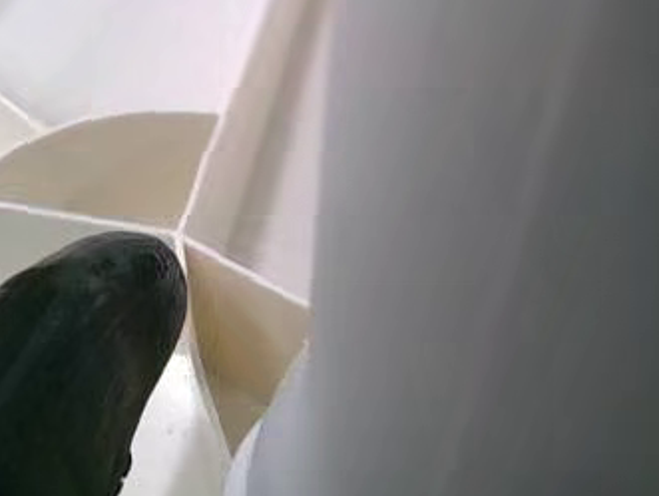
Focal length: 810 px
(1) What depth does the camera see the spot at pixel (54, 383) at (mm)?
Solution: 67 mm
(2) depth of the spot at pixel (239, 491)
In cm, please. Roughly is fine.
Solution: 8 cm
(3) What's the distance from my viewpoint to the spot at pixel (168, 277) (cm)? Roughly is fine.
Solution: 9 cm
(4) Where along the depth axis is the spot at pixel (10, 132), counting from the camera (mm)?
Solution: 154 mm
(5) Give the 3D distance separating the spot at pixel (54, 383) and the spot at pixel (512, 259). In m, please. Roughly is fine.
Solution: 0.04 m
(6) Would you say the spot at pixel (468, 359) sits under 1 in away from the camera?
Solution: no
